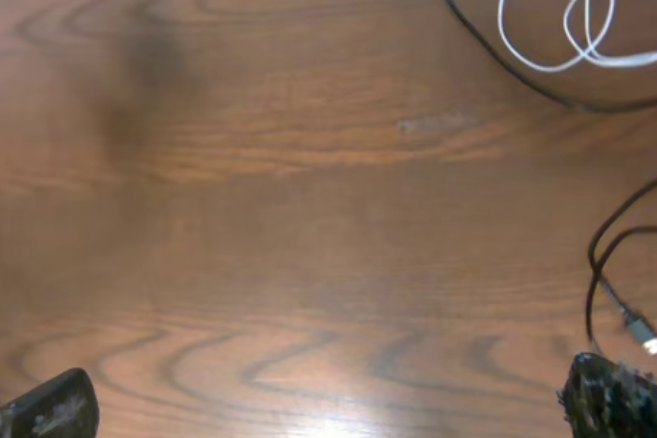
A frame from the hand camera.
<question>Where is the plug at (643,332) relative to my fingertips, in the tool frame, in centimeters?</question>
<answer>right: 29.3, down: 17.9, forward: 27.6</answer>
